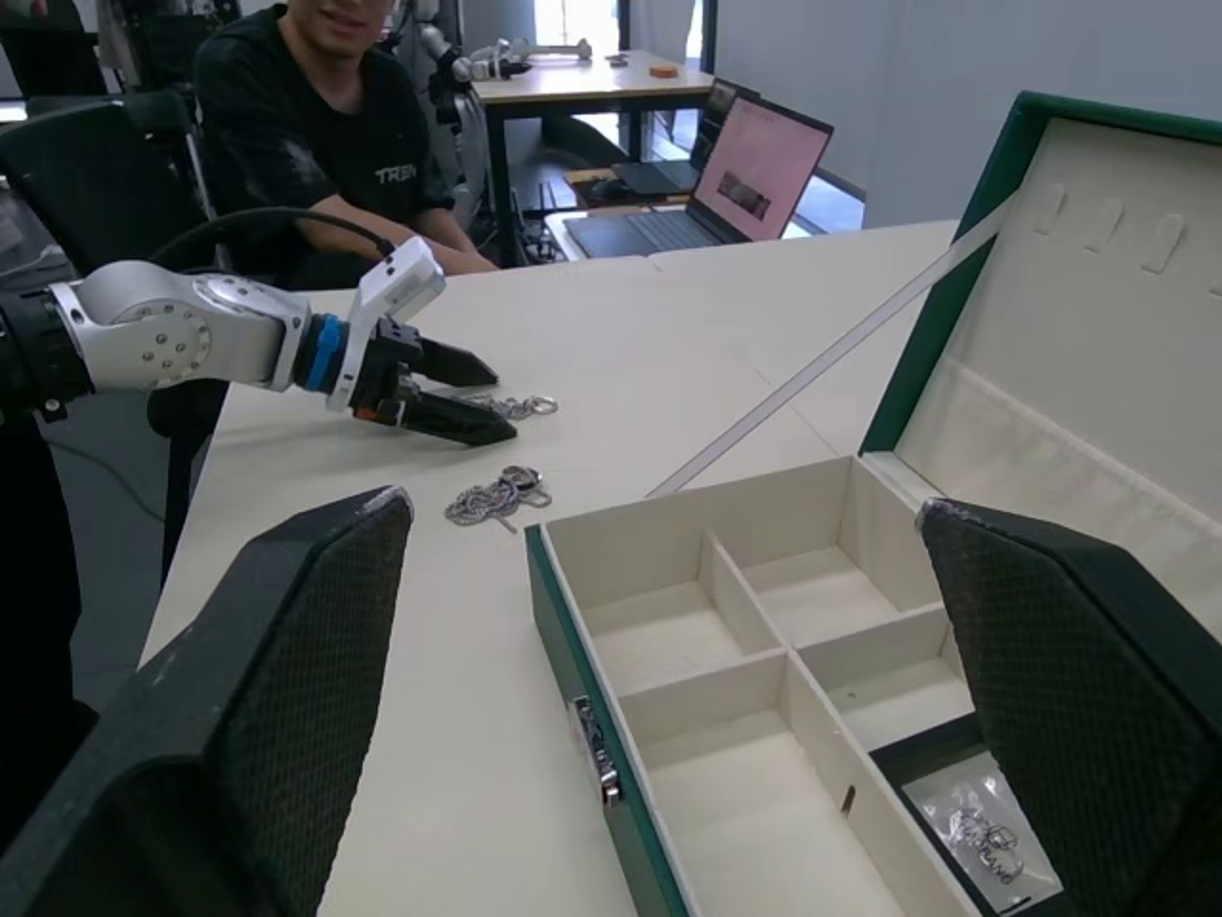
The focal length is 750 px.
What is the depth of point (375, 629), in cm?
8.7
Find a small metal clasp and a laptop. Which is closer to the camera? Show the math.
Small metal clasp: pixel (587, 730), depth ≈ 24.5 cm
Laptop: pixel (770, 148), depth ≈ 113.3 cm
Compare the depths: 24.5 < 113.3
Closer: small metal clasp
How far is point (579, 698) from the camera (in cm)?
25.4
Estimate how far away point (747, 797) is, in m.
0.278
